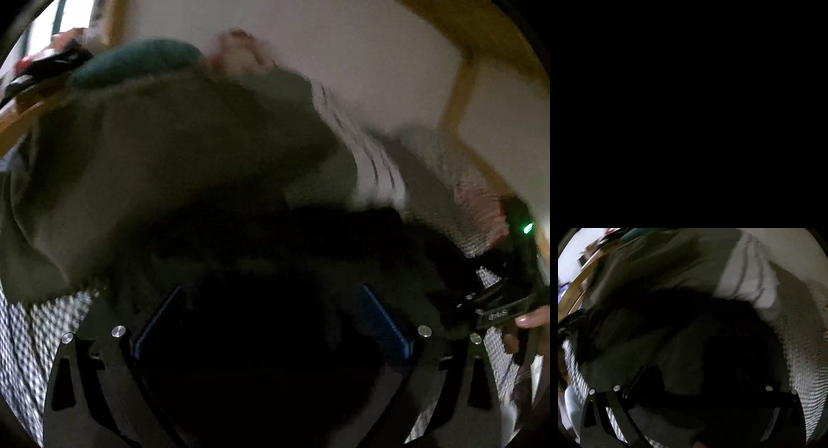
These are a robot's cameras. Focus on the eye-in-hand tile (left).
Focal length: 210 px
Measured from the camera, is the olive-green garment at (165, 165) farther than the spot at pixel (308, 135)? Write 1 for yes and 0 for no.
0
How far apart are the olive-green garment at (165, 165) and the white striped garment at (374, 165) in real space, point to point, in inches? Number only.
15.8
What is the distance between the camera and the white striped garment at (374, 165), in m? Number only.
0.409
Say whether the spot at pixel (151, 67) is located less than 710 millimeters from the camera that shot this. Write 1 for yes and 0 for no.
1
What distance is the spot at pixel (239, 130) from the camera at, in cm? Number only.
26.7
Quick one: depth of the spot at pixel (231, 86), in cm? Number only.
33.0
